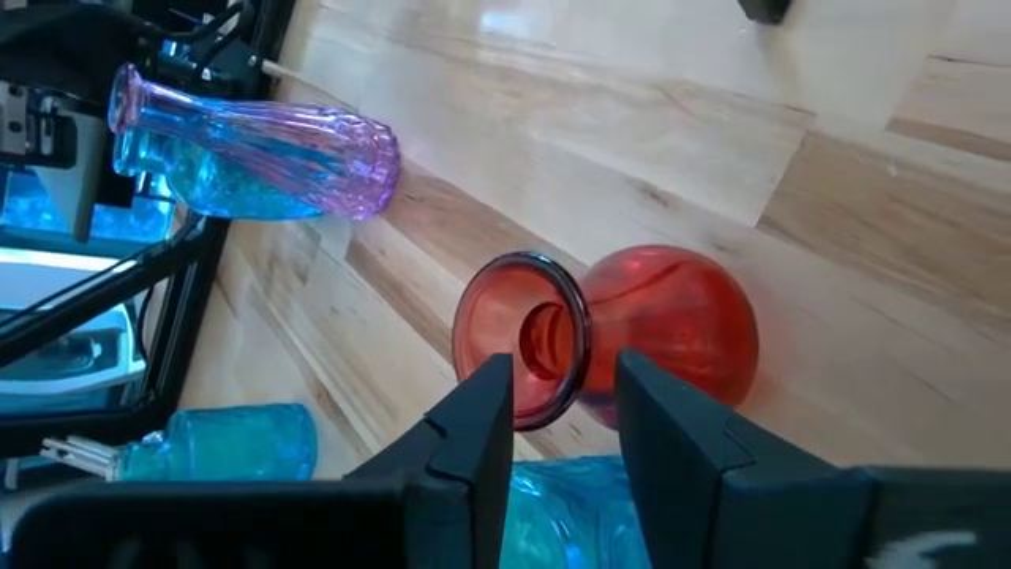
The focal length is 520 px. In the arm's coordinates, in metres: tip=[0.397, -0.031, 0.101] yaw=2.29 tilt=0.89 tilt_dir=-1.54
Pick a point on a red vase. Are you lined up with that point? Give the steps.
Red vase: pixel (657, 302)
Where the gripper would land if lowered vertically: (581, 373)
Offset right in the picture ≈ -0.007 m (measured parallel to the ground, though from here the point appears right of the landing spot)
Offset up in the picture ≈ 0.021 m
Picture right, in the arm's axes = (cos(yaw), sin(yaw)) = (cos(2.29), sin(2.29)) = (-0.659, 0.752)
Picture up, in the arm's axes = (-sin(yaw), cos(yaw)) = (-0.752, -0.659)
Move = offset right × picture right + offset up × picture up = -0.007 × (-0.659, 0.752) + 0.021 × (-0.752, -0.659) = (-0.011, -0.019) m
New position = tip + move = (0.397, -0.031) + (-0.011, -0.019) = (0.386, -0.050) m
Length of the move = √((-0.011)² + (-0.019)²) = 0.022 m
Lined up (within 0.02 m)? 0.022 ≥ 0.02, so no
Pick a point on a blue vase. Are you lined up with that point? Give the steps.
Blue vase: pixel (212, 182)
Where the gripper would land if lowered vertically: (581, 373)
Offset right in the picture ≈ -0.281 m
Offset up in the picture ≈ 0.116 m
Picture right, in the arm's axes = (cos(yaw), sin(yaw)) = (cos(2.29), sin(2.29)) = (-0.659, 0.752)
Picture up, in the arm's axes = (-sin(yaw), cos(yaw)) = (-0.752, -0.659)
Move = offset right × picture right + offset up × picture up = -0.281 × (-0.659, 0.752) + 0.116 × (-0.752, -0.659) = (0.098, -0.288) m
New position = tip + move = (0.397, -0.031) + (0.098, -0.288) = (0.495, -0.319) m
Length of the move = √(0.098² + (-0.288)²) = 0.304 m
Lined up (within 0.02 m)? 0.304 ≥ 0.02, so no
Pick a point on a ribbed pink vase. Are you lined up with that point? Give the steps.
Ribbed pink vase: pixel (313, 149)
Where the gripper would land if lowered vertically: (581, 373)
Offset right in the picture ≈ -0.222 m
Offset up in the picture ≈ 0.132 m
Picture right, in the arm's axes = (cos(yaw), sin(yaw)) = (cos(2.29), sin(2.29)) = (-0.659, 0.752)
Picture up, in the arm's axes = (-sin(yaw), cos(yaw)) = (-0.752, -0.659)
Move = offset right × picture right + offset up × picture up = -0.222 × (-0.659, 0.752) + 0.132 × (-0.752, -0.659) = (0.047, -0.254) m
New position = tip + move = (0.397, -0.031) + (0.047, -0.254) = (0.444, -0.285) m
Length of the move = √(0.047² + (-0.254)²) = 0.258 m
Lined up (within 0.02 m)? 0.258 ≥ 0.02, so no
